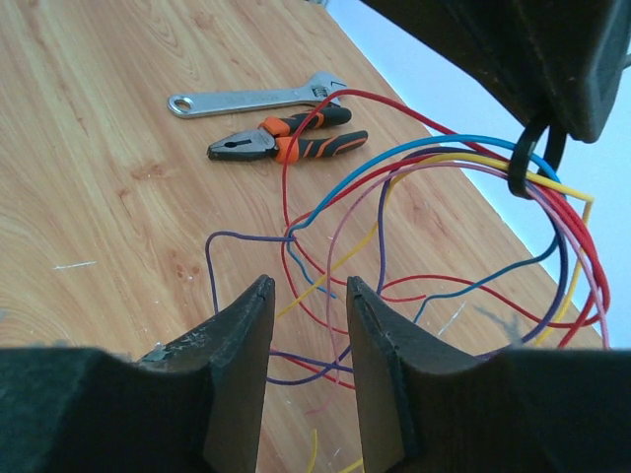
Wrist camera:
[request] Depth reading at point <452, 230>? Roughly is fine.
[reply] 448 mm
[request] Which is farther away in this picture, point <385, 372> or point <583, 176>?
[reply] point <583, 176>
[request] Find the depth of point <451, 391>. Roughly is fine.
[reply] 45 mm
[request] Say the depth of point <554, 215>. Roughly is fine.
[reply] 100 mm
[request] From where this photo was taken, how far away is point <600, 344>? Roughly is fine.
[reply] 456 mm
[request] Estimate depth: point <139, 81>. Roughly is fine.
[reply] 351 mm
